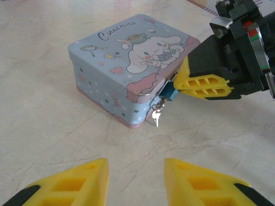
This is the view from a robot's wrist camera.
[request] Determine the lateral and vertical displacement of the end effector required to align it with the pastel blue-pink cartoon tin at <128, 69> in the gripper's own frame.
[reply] 0.008 m left, 0.020 m up.
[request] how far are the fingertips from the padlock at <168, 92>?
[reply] Approx. 0.137 m.
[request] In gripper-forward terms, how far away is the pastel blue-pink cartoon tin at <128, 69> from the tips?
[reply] Approx. 0.136 m.
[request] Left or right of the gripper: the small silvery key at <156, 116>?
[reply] Right.
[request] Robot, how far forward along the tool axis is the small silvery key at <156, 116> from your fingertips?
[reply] Approx. 0.145 m.
